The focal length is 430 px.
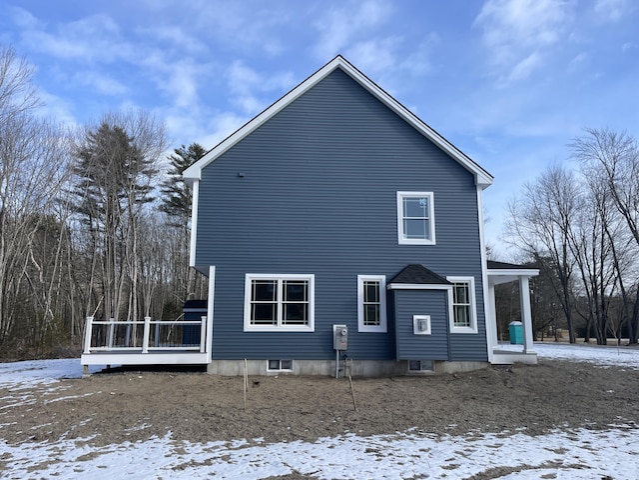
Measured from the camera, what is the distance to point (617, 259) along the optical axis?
2873 centimetres

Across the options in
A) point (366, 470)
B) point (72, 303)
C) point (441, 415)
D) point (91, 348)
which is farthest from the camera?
point (72, 303)

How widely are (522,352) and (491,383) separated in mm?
3106

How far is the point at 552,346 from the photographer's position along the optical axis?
22.3 metres

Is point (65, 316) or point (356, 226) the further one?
point (65, 316)

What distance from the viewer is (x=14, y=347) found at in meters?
17.6

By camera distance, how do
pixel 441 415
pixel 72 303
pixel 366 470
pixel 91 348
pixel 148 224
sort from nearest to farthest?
pixel 366 470 → pixel 441 415 → pixel 91 348 → pixel 72 303 → pixel 148 224

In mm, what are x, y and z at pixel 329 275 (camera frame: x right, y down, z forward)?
(293, 990, 12070)

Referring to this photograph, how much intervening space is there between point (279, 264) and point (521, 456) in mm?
7789

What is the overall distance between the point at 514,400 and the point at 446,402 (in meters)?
1.46

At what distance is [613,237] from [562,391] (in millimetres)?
24056

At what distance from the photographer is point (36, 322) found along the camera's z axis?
18.2 m

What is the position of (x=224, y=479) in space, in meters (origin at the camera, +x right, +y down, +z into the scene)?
(-1.07, 2.68, 4.84)

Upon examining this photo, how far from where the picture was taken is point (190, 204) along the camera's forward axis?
30266 mm

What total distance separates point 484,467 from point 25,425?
7.21 m

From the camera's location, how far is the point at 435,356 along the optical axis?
36.7 feet

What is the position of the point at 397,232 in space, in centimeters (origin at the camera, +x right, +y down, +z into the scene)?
(225, -22, 1241)

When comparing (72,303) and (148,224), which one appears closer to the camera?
(72,303)

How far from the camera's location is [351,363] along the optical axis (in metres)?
11.6

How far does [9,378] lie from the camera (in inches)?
460

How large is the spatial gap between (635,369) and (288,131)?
39.2 ft

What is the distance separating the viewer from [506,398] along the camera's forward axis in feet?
29.8

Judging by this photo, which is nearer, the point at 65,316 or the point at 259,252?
the point at 259,252
